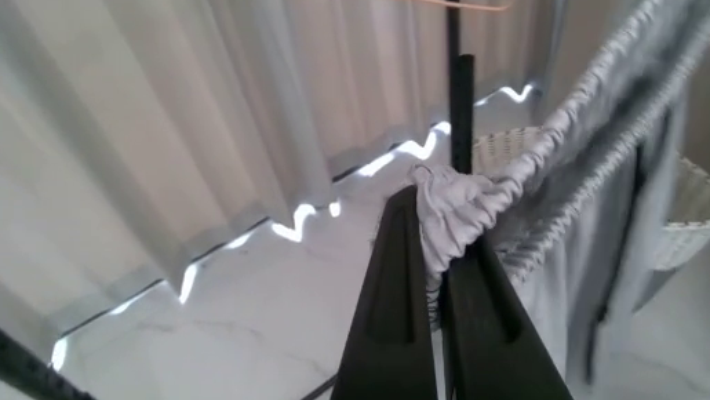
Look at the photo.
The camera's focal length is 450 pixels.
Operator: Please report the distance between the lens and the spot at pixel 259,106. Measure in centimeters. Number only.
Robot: 134.2
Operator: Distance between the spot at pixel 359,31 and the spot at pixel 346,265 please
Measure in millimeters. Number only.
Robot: 745
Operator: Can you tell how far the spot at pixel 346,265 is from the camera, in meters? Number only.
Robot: 1.438
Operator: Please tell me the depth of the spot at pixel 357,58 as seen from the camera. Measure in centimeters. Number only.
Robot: 149.3
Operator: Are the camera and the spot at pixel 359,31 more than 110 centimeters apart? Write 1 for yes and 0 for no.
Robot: 1
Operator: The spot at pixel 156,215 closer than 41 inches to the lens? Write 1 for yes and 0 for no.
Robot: 0
